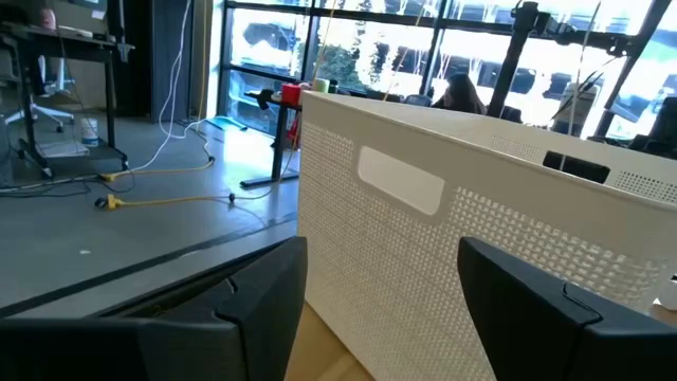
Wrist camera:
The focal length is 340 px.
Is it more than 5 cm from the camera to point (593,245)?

Yes

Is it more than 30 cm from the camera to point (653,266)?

No

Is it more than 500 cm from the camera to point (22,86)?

No

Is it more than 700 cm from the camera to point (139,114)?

No

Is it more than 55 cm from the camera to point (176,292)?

No

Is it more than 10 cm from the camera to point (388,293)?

Yes

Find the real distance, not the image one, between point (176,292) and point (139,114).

422.5 cm

